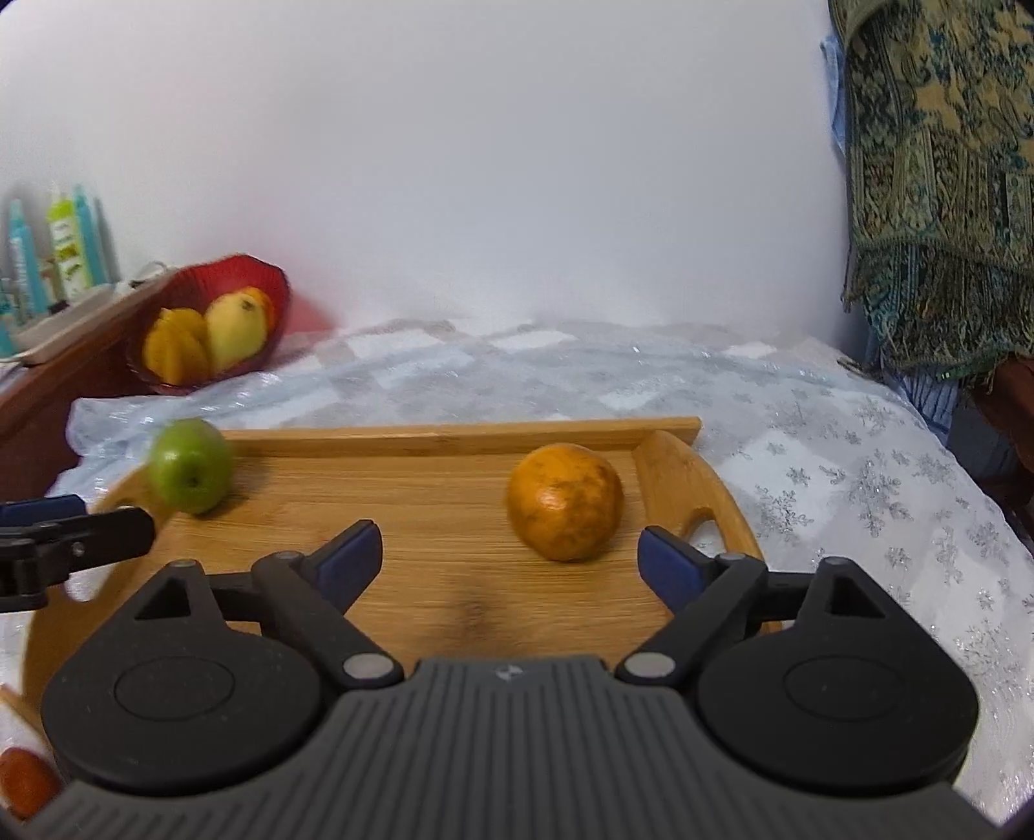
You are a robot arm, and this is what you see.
Horizontal move in the image needed to bring the orange near (565, 497) to the red bowl near (192, 287): left.
Which way the green apple moves to reach the orange near (565, 497), left or right in the image: right.
Toward the green apple, the red bowl near (192, 287) must move in the image in this vertical direction: down.
the depth move for the red bowl near (192, 287) to reach the orange near (565, 497), relative to the camera, is closer
Sliding the orange near (565, 497) over to the red bowl near (192, 287) would move it in the image in this vertical direction: up.
Against the green apple, in depth from the camera, the red bowl near (192, 287) is farther.
